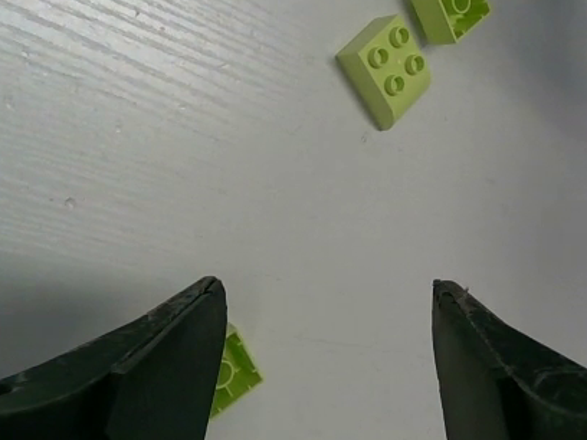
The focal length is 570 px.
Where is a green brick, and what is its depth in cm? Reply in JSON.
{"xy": [384, 65], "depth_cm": 26.6}
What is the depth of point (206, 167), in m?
0.25
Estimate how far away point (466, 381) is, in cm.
10.2
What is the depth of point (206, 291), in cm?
13.1
